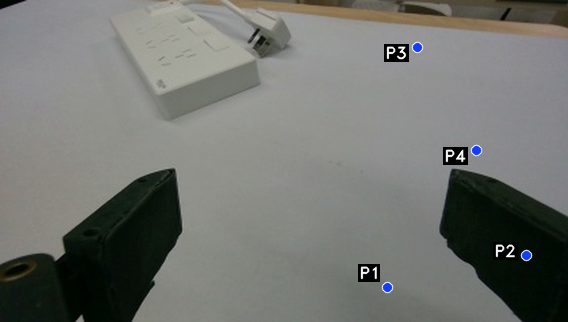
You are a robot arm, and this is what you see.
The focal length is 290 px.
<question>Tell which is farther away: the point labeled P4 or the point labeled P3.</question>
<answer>point labeled P3</answer>
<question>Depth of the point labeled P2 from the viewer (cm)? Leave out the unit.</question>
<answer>6.4</answer>
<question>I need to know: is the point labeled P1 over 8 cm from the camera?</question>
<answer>Yes</answer>
